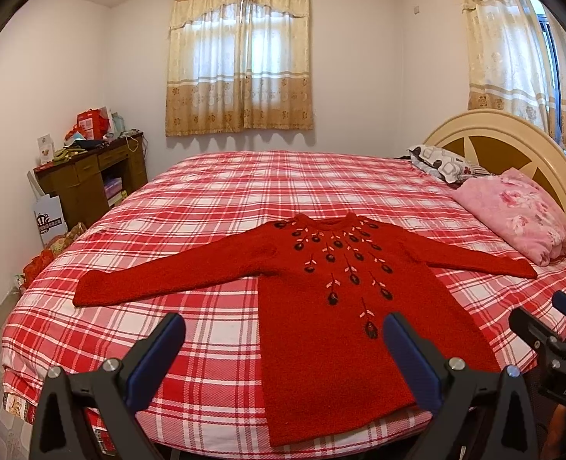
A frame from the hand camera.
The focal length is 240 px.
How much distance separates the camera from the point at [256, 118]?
Its depth is about 2.114 m.
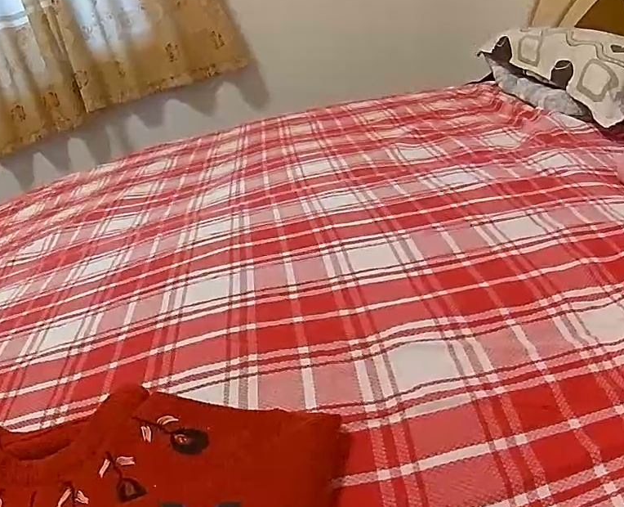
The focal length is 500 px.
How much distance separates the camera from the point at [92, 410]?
Its depth is about 0.348 m.
